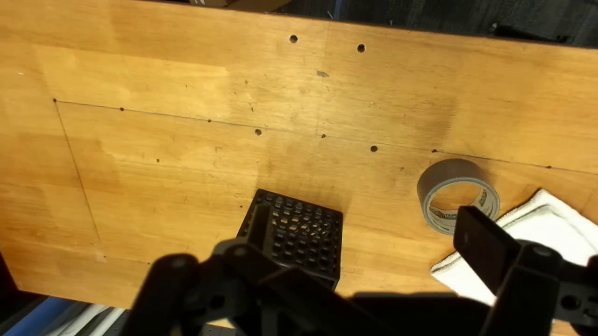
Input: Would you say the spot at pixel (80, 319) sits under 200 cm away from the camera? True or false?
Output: True.
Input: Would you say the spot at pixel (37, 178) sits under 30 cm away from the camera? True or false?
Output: False.
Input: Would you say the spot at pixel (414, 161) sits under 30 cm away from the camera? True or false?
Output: False.
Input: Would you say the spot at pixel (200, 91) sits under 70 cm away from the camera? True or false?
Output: True.
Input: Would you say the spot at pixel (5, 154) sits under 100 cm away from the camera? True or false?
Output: True.
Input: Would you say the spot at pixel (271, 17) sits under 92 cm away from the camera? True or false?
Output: True.
